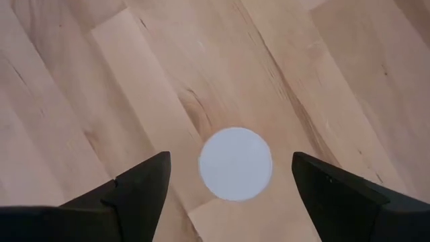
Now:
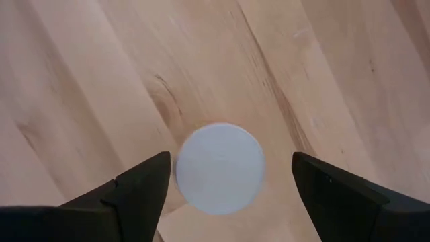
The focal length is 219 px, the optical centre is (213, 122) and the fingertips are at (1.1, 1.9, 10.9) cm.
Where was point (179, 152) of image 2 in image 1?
[201, 153]
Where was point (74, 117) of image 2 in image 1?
[124, 124]
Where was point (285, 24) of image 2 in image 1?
[298, 38]
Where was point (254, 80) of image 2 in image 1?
[272, 89]
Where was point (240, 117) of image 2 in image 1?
[261, 123]
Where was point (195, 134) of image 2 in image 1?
[214, 136]
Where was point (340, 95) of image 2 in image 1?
[354, 98]
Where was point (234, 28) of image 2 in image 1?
[252, 46]
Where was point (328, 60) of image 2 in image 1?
[341, 67]
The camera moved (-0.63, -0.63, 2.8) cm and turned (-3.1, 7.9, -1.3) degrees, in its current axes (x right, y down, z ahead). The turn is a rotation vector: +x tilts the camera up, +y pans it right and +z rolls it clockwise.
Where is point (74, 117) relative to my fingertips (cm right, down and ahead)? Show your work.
In image 1: (124, 124)
Lens distortion: small, but there's too little parallax to triangulate reliably
Depth ≈ 15.8 cm
Right of the camera ≈ -10.2 cm
Down from the camera ≈ -0.4 cm
Offset = (right, down, depth) - fingertips = (-10.2, -0.4, 15.8) - (1.1, 1.9, 10.9) = (-11.3, -2.3, 4.9) cm
Is that point where the fingertips would close? no
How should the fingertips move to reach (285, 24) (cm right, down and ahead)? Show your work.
In image 1: (298, 38)
Lens distortion: small
Without the rotation = (298, 38) rotated by (3.1, -7.9, 1.3) degrees = (268, 30)
Parallax in x = 268 - 285 = -17 px
Pixels from centre = 268 - 213 = 55 px
Depth = (focal length × move right - pixels from centre × move ahead) / parallax = (219 × (-0.63) - 55 × 2.8) / (-17) = (-137.97 - 154) / (-17) = -291.97 / (-17) = 17.2 cm
Right of the camera ≈ 5.8 cm
Down from the camera ≈ -7.8 cm
Offset = (right, down, depth) - fingertips = (5.8, -7.8, 17.2) - (1.1, 1.9, 10.9) = (4.7, -9.7, 6.3) cm
Is that point where the fingertips would close? no
